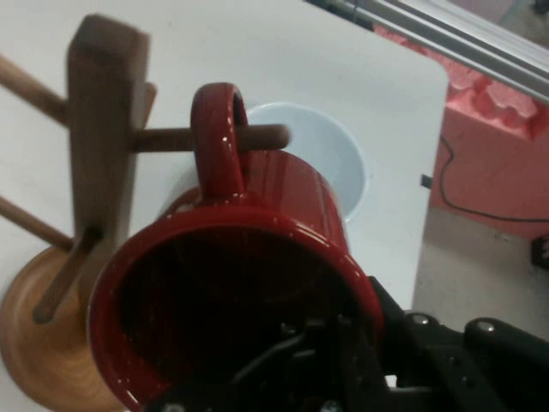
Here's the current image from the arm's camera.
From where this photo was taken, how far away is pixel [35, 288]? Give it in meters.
Approximately 0.405 meters.
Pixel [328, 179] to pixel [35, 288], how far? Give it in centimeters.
27.5 centimeters
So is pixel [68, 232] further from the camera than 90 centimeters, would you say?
no
